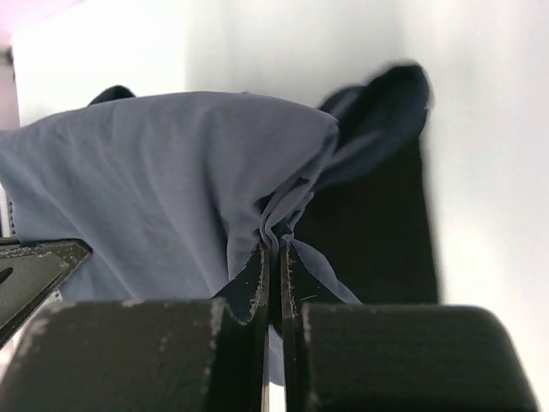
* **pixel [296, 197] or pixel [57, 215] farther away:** pixel [57, 215]
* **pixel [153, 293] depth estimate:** 20 centimetres
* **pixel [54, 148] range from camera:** 19 centimetres
